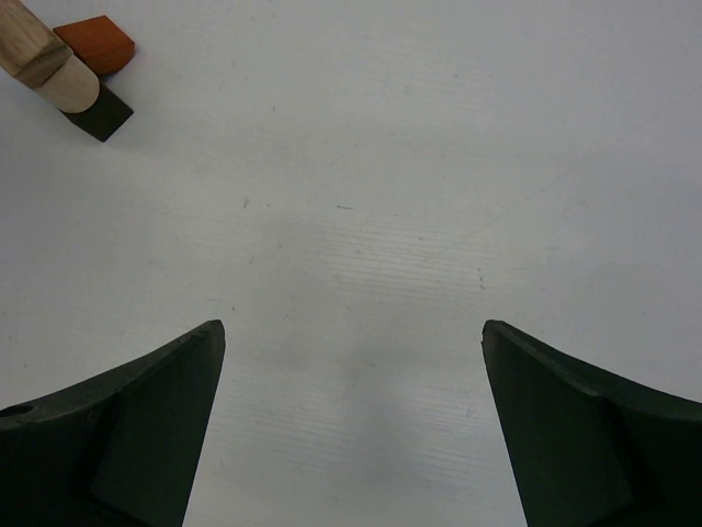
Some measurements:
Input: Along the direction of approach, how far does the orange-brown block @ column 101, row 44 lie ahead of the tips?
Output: 0.199 meters along the approach axis.
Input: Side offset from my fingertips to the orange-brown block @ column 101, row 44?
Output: 0.162 meters left, more or less.
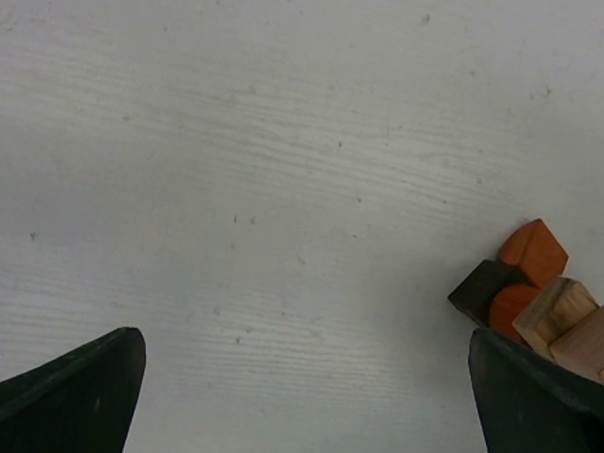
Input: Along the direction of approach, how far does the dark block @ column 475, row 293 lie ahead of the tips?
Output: 0.092 meters along the approach axis.
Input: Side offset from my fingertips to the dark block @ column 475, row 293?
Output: 0.081 meters right, more or less.
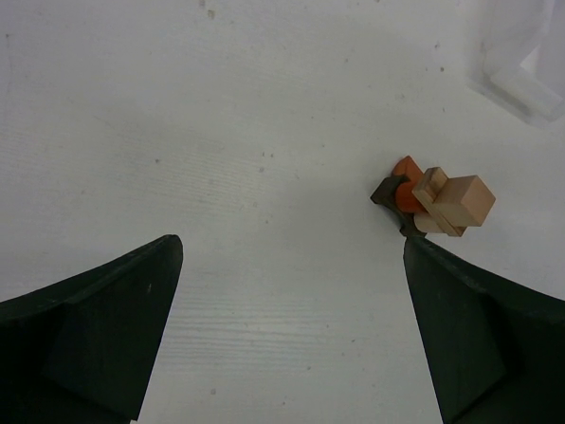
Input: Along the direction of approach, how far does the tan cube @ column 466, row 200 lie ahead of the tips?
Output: 0.110 meters along the approach axis.
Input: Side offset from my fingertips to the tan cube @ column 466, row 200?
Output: 0.132 meters right, more or less.
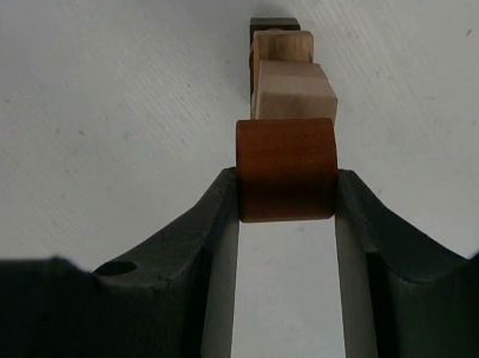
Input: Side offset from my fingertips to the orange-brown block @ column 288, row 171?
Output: 0.001 meters left, more or less.
